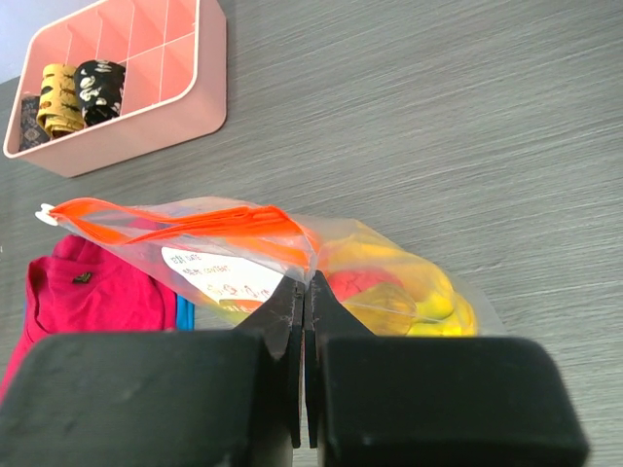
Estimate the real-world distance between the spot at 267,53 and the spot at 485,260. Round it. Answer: 39 cm
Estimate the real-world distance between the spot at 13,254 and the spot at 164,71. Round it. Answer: 36 cm
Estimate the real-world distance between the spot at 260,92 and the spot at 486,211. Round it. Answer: 32 cm
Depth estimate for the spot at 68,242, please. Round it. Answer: 45 cm
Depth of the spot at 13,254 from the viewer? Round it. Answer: 56 cm
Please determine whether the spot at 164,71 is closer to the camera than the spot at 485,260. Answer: no
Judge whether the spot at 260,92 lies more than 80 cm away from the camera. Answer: no
